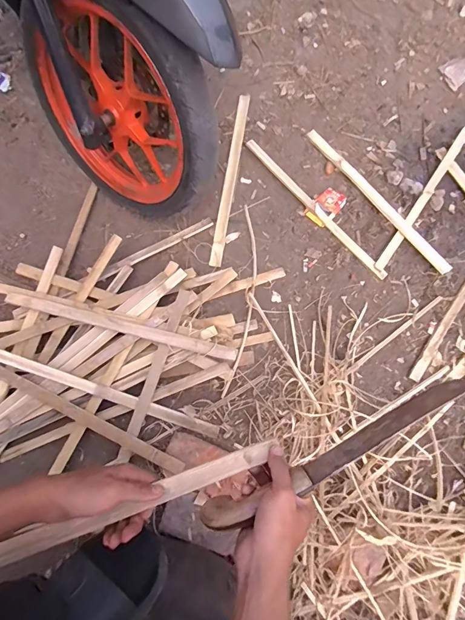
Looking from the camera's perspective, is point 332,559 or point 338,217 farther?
point 338,217

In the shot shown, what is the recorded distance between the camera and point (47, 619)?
447 mm

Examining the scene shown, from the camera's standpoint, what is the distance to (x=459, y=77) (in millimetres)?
1072

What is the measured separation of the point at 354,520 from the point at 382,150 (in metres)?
0.925

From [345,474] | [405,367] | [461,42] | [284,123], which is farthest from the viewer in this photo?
[461,42]

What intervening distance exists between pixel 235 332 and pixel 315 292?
8.71 inches

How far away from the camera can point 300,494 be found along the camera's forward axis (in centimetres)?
41.2

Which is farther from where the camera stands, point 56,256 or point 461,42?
point 461,42

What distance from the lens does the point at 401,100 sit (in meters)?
1.051

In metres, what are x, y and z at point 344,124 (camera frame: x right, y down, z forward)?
(0.324, -0.535, 1.018)

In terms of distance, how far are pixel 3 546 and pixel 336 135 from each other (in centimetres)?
112.8

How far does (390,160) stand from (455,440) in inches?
28.82

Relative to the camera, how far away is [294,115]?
1.025 m

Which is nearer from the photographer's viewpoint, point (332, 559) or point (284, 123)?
point (332, 559)

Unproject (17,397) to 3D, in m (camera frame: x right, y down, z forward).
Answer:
(-0.472, 0.192, 0.776)

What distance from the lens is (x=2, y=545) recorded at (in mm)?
415

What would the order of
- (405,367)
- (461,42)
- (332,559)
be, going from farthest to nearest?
1. (461,42)
2. (405,367)
3. (332,559)

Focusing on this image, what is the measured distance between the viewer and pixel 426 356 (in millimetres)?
811

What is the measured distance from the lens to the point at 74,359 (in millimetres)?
787

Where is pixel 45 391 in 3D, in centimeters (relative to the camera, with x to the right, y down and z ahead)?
(-40.2, 17.5, 76.0)

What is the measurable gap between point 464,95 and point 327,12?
1.690 ft

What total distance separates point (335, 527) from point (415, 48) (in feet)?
4.516

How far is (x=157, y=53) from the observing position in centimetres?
57.1
